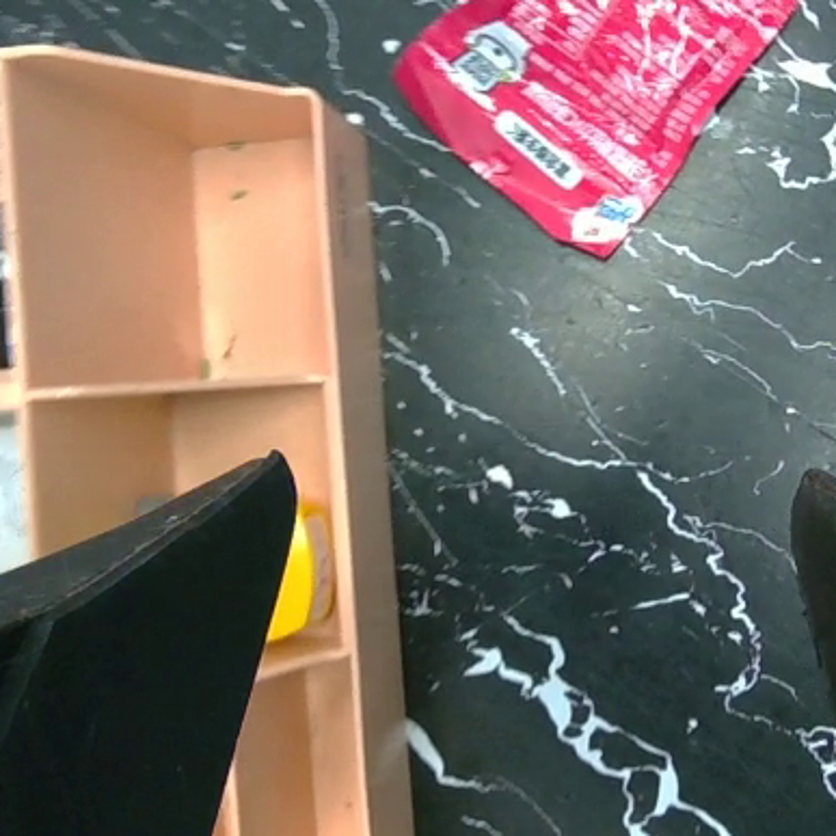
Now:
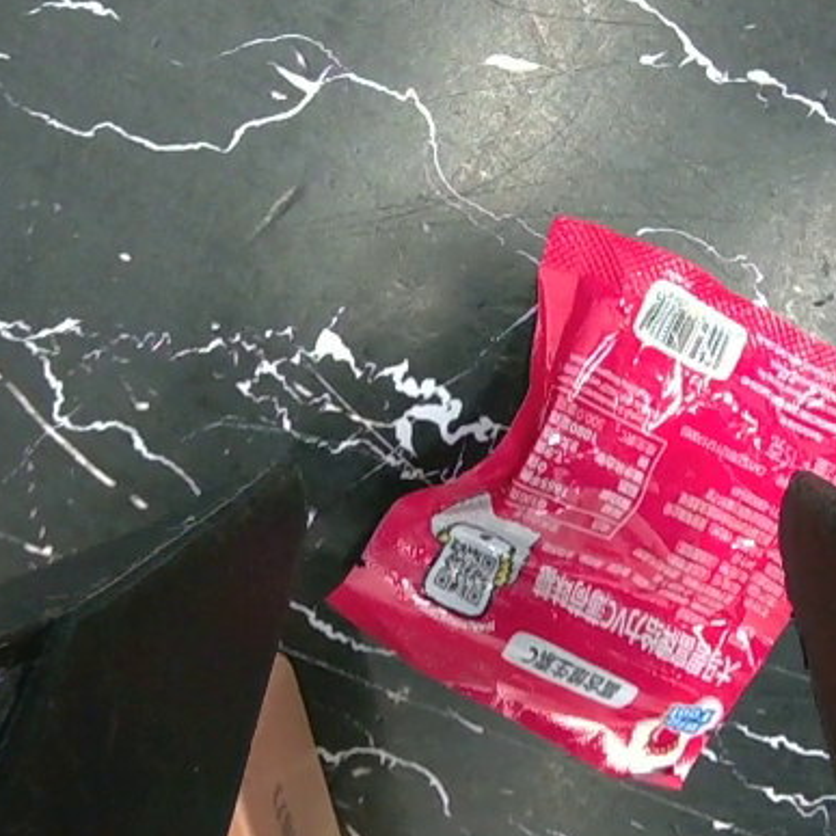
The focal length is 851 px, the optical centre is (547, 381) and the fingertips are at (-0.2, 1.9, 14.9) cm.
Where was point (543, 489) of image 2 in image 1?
[535, 9]
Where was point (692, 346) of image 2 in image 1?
out of view
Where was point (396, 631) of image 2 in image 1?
[431, 96]
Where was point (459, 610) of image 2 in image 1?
[472, 85]
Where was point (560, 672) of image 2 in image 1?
[531, 147]
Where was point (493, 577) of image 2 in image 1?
[498, 76]
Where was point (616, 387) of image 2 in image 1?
out of view
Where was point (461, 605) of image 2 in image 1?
[473, 83]
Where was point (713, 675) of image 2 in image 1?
[636, 179]
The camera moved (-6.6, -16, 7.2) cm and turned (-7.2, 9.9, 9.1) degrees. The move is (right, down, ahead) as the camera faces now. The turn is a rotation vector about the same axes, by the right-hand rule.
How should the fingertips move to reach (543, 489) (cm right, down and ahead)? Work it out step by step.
Same point in image 1: (535, 9)
Lens distortion: small
Corrected for the turn = (535, 9) rotated by (7.2, -9.9, -9.1) degrees = (307, -118)
Parallax in y = -118 − 489 = -607 px
Pixels from centre = -118 − 381 = -499 px
Depth = (focal length × move down − pixels from centre × move ahead) ÷ parallax = (851 × (-16) − (-499) × 7.2) ÷ (-607) = (-13616 − (-3592.8)) ÷ (-607) = -10023.2 ÷ (-607) = 16.5 cm
Right of the camera = (x − centre x) × depth ÷ focal length = (543 − 547) × 16.5 ÷ 851 = -0.1 cm
Down from the camera = (y − centre y) × depth ÷ focal length = (489 − 381) × 16.5 ÷ 851 = 2.1 cm
From the fingertips = (right, down, depth) − fingertips = (-0.1, 2.1, 16.5) − (-0.2, 1.9, 14.9) = (0.1, 0.2, 1.6) cm
Is that point where the fingertips would close? maybe
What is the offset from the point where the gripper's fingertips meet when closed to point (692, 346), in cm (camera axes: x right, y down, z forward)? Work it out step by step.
Same point in image 1: out of view, so can't triangulate
Depth ≈ 16.9 cm
Right of the camera = (x − centre x) × depth ÷ focal length = (692 − 547) × 16.9 ÷ 851 = 2.9 cm
Down from the camera = (y − centre y) × depth ÷ focal length = (346 − 381) × 16.9 ÷ 851 = -0.7 cm
From the fingertips = (right, down, depth) − fingertips = (2.9, -0.7, 16.9) − (-0.2, 1.9, 14.9) = (3.1, -2.6, 2.0) cm
Is that point where the fingertips would close? no
